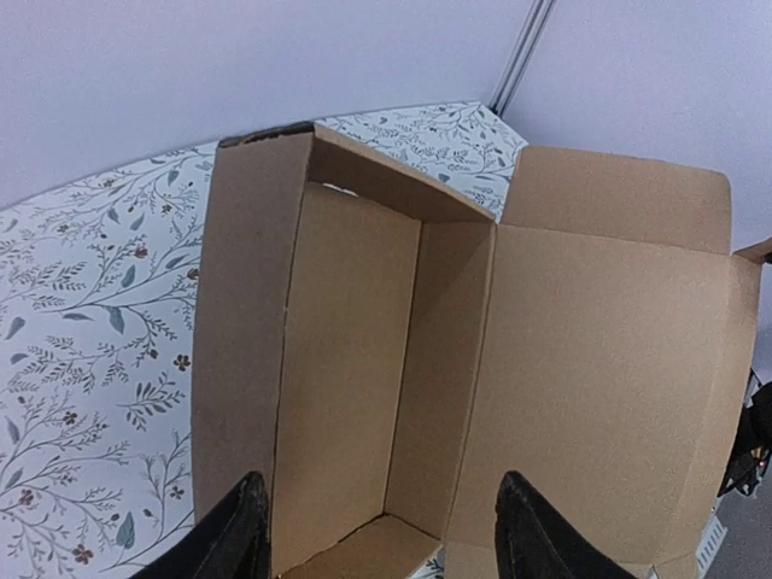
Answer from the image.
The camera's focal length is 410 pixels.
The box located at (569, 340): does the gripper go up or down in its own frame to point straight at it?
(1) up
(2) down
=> 2
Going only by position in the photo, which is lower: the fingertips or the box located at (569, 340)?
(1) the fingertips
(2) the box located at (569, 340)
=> 1
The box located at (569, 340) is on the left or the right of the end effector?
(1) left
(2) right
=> 2
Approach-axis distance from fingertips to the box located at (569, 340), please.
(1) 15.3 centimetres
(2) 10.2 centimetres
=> 1
